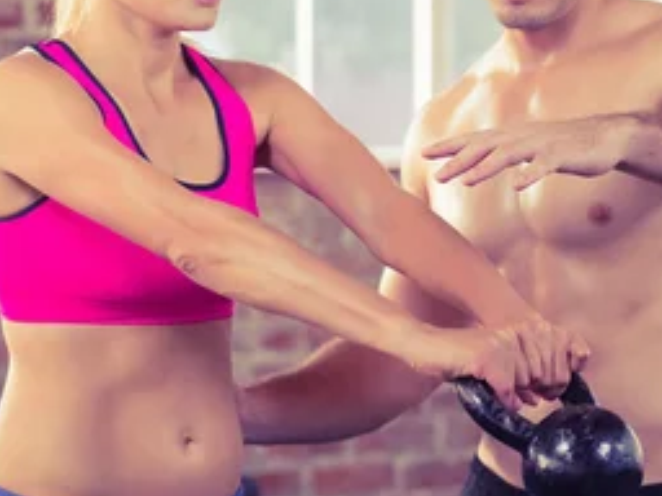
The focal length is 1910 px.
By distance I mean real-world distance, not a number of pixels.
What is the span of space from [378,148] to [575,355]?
316 centimetres

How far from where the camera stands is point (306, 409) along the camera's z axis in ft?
7.56

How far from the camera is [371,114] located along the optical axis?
500 cm

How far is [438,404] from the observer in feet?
16.2

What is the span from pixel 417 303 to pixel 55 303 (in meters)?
0.59

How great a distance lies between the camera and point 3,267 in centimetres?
198

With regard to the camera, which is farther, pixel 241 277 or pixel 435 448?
pixel 435 448

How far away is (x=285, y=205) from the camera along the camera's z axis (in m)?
4.81

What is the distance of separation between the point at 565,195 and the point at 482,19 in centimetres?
279

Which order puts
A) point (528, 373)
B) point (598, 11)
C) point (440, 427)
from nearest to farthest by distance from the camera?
point (528, 373), point (598, 11), point (440, 427)

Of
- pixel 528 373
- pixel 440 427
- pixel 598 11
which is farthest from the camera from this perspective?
pixel 440 427

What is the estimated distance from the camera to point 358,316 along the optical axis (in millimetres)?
1829

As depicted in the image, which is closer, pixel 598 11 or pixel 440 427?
pixel 598 11

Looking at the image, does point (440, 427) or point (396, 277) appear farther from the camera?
point (440, 427)

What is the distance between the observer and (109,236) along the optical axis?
1.95 metres

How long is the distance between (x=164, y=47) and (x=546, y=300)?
1.93 ft

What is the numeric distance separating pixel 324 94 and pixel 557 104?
105 inches

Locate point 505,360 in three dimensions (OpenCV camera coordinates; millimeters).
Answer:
(165, 106, 1807)

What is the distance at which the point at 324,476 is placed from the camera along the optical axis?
4.90 meters

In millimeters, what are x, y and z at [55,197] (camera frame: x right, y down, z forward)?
(-275, -50, 1912)

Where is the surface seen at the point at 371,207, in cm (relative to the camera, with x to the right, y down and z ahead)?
(4, -4, 211)

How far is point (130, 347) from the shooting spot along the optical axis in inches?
78.0

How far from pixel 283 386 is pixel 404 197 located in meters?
0.31
